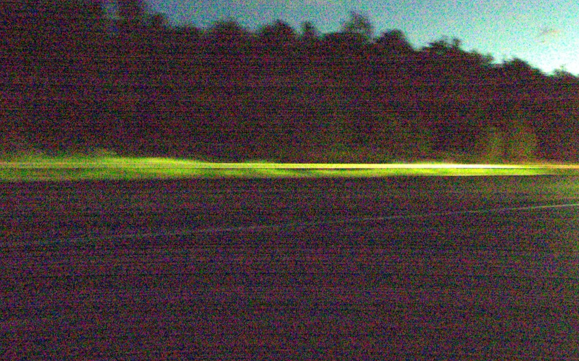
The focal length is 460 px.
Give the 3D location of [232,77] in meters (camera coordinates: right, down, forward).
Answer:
(-6.90, -11.89, 54.68)

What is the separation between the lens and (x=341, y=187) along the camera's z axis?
11.9 meters

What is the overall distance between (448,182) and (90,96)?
120 feet

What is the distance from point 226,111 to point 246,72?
6457 millimetres

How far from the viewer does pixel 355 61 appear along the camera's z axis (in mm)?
57022

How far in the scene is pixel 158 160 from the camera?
28.4 m

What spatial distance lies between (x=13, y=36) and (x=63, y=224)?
45.4 metres

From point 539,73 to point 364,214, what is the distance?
3204 inches

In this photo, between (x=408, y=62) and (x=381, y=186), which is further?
(x=408, y=62)

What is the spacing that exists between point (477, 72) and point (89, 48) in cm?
6123

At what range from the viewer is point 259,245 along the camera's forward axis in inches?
291

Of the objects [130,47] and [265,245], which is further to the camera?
[130,47]

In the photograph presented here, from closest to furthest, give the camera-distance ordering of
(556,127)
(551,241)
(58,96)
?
(551,241), (58,96), (556,127)

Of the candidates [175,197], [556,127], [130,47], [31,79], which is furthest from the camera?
[556,127]

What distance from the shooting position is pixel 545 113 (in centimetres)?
7823

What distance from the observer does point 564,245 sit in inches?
307

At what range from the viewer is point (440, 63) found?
67.7m

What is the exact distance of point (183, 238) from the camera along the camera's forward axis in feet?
25.1

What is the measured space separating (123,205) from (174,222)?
106cm

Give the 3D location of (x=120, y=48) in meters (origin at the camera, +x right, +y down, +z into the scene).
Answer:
(-17.46, -13.16, 46.57)

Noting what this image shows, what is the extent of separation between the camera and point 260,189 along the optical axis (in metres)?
10.7

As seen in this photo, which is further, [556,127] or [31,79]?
[556,127]

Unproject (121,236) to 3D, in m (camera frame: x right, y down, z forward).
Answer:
(-2.87, 0.91, 7.85)
